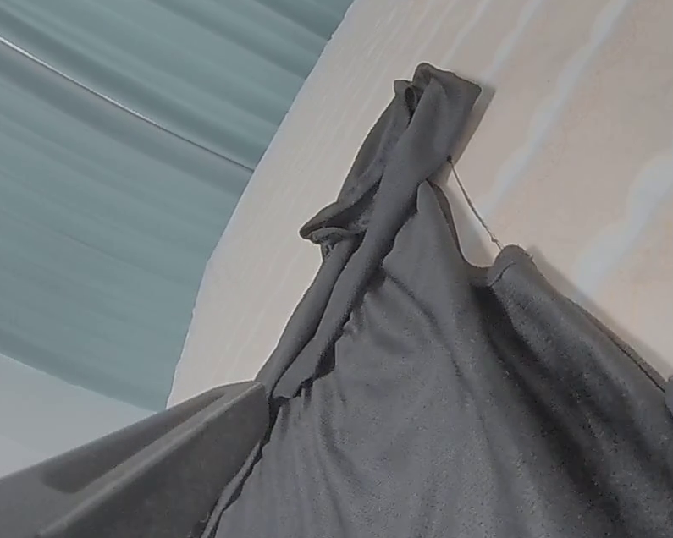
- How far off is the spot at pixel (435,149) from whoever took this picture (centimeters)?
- 24.1 cm
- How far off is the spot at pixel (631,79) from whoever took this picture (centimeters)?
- 13.0 cm
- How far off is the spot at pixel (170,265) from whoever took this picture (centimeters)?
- 202.6 cm
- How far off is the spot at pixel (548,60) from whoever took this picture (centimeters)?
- 18.4 cm
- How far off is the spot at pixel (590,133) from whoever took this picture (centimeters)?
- 14.5 cm
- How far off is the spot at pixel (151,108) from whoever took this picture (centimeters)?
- 160.6 cm
